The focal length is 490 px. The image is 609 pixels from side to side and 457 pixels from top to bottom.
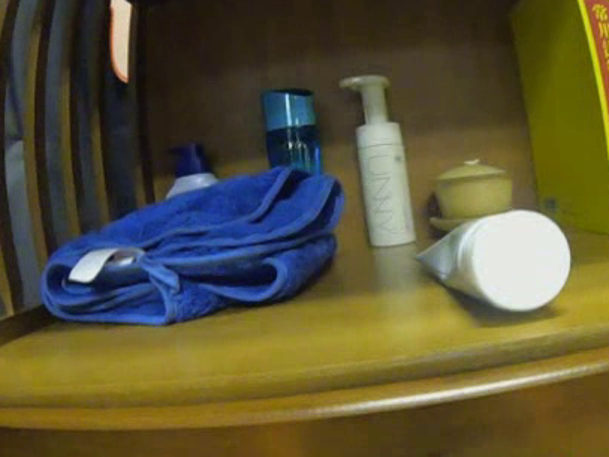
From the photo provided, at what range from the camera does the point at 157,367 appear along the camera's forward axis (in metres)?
0.173

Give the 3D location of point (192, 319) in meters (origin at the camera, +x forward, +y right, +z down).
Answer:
(0.249, -0.060, 0.052)

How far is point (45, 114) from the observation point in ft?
1.154

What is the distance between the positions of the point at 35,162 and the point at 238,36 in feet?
0.914

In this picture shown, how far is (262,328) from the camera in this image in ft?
0.679

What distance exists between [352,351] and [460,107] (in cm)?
38.9

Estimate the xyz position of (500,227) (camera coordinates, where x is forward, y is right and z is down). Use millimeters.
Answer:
(154, 65, -2)

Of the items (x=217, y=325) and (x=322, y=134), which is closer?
(x=217, y=325)

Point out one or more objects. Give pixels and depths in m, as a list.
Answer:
- folded blue towel (199, 244): 0.267 m
- countertop (355, 330): 0.180 m
- blue-capped bottle (291, 128): 0.451 m
- white tube (500, 258): 0.153 m
- white pump bottle (382, 162): 0.449 m
- small lidded ceramic cup (473, 186): 0.403 m

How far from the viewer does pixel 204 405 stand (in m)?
0.148

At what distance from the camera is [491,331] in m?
0.146

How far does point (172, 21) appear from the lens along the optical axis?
0.514 metres

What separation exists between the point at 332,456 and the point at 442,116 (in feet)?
1.368

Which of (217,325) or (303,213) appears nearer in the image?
(217,325)

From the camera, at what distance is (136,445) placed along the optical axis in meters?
0.143

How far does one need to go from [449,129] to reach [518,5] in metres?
0.170

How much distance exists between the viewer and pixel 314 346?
0.167 m

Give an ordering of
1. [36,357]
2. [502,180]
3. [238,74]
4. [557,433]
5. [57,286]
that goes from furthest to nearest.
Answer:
[238,74] > [502,180] > [57,286] > [36,357] > [557,433]
